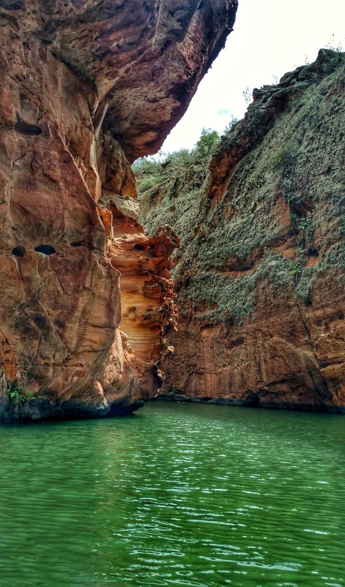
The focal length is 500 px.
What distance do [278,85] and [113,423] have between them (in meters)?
22.9

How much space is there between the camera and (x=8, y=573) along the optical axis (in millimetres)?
3197

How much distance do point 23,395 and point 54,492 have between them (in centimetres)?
660

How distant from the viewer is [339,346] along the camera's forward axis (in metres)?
18.9

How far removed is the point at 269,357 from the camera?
22969 millimetres

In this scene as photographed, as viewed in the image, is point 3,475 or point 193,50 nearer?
point 3,475

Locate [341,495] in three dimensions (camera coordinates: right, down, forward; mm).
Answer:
(1995, 2396, 5953)

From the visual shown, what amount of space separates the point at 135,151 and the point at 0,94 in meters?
11.0

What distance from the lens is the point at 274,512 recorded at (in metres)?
5.07

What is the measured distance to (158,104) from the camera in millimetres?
17750

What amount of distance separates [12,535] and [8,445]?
468 cm

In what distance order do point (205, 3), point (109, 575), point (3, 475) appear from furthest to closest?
point (205, 3)
point (3, 475)
point (109, 575)

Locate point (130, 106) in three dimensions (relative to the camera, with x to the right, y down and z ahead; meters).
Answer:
(-1.47, -6.58, 17.66)

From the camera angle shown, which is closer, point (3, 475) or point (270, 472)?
point (3, 475)

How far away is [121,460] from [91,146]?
10.3 m

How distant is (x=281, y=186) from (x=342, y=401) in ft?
34.8

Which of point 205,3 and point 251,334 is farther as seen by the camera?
point 251,334

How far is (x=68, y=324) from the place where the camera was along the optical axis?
42.5 feet

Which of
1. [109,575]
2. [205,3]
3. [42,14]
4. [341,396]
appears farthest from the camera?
[341,396]

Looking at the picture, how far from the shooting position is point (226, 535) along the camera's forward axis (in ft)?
13.9

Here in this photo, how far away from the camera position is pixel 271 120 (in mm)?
28172

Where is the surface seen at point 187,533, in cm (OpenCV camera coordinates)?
(13, 204, 427)

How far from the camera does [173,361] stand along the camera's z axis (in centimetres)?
2930
